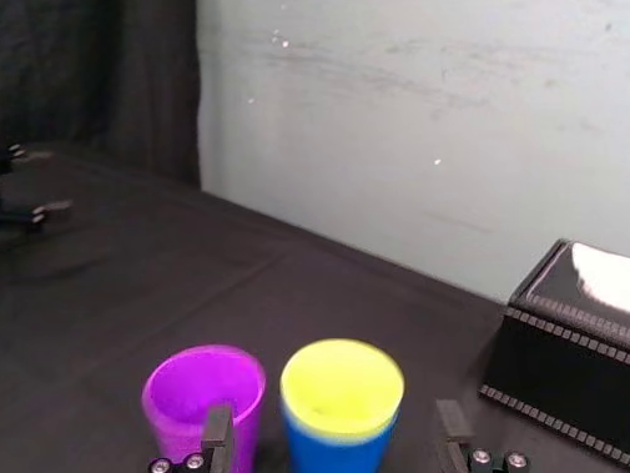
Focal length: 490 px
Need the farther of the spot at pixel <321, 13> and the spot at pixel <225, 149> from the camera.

spot at pixel <225, 149>

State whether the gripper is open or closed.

The gripper is open, with its two fingers spread apart.

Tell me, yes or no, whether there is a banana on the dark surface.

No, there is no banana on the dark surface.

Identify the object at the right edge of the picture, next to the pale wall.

It is a black box with studded-looking trim and something white on top, likely a tissue box.

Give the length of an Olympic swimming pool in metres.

50 metres

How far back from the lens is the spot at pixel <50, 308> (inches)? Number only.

17.6

